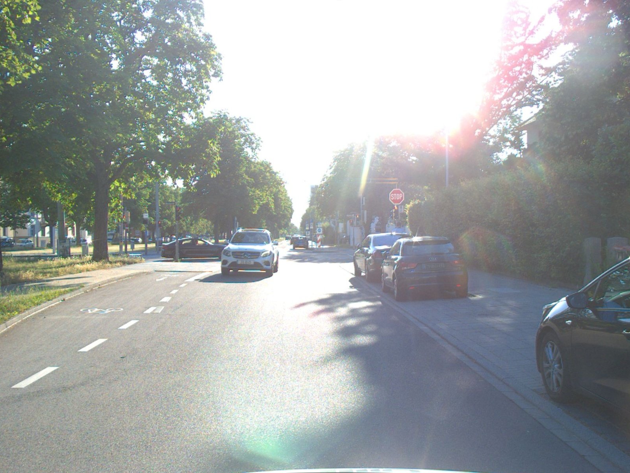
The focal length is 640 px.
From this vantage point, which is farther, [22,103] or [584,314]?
[22,103]

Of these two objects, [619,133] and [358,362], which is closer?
[358,362]

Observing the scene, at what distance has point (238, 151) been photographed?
6661cm

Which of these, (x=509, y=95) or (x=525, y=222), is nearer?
(x=525, y=222)

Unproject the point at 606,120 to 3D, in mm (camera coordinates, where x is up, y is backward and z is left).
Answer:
(3159, -17904, -8336)

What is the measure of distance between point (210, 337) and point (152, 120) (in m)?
23.6

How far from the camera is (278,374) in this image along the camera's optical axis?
7092 mm

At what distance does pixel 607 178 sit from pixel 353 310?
21.5 ft

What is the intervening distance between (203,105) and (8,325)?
18.1 m

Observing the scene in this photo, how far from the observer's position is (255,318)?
11683 millimetres

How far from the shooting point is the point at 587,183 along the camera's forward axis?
14.5 meters

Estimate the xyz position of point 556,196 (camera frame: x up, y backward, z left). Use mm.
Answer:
(941, -15528, -5984)

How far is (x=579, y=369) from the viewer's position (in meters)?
5.35

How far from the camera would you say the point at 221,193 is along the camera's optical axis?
64.8m

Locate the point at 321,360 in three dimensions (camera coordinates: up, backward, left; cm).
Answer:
(-146, -787, -8)

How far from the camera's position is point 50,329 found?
10.4 m

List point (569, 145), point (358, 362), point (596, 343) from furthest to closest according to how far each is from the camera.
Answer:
point (569, 145), point (358, 362), point (596, 343)

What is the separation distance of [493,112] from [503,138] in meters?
6.48

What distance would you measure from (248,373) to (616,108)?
1489 cm

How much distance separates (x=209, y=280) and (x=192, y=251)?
20275mm

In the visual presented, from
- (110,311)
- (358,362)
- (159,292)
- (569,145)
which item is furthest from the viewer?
(569,145)

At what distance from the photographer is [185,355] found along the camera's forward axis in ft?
27.0

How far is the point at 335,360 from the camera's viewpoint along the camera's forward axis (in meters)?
7.85
